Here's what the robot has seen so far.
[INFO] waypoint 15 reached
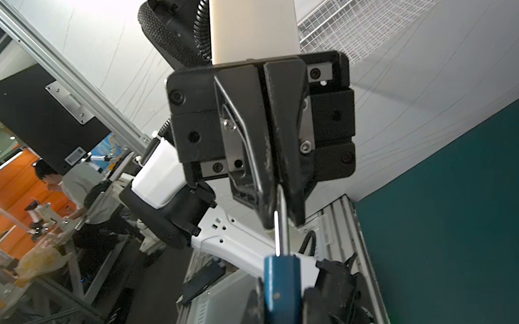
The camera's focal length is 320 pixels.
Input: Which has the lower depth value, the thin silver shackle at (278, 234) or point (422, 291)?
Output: thin silver shackle at (278, 234)
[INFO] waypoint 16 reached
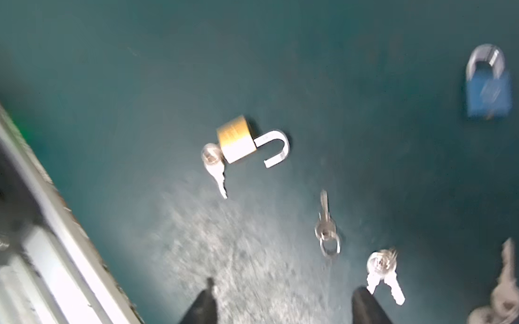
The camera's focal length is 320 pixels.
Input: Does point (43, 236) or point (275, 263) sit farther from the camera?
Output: point (43, 236)
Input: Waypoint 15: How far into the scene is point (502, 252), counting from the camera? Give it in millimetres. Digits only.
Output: 475
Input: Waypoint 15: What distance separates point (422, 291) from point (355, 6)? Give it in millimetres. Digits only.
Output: 495
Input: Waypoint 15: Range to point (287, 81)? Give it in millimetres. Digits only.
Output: 144
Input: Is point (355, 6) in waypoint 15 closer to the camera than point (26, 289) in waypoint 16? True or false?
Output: false
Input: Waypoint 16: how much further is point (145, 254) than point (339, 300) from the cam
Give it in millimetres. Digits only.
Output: 49
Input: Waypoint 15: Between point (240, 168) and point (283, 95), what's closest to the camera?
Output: point (283, 95)
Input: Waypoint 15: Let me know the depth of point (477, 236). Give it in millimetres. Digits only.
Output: 517
